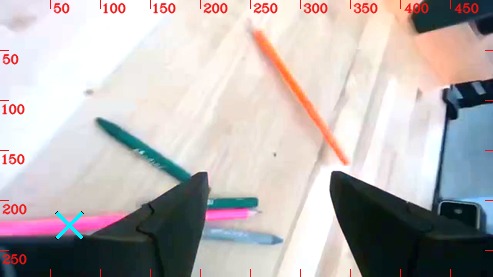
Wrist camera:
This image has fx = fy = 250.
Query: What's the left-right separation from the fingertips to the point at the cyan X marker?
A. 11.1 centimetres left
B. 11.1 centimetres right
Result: A.
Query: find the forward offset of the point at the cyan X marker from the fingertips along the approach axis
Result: 1.8 centimetres
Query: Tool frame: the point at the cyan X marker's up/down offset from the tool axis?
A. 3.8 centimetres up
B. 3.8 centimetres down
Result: B.
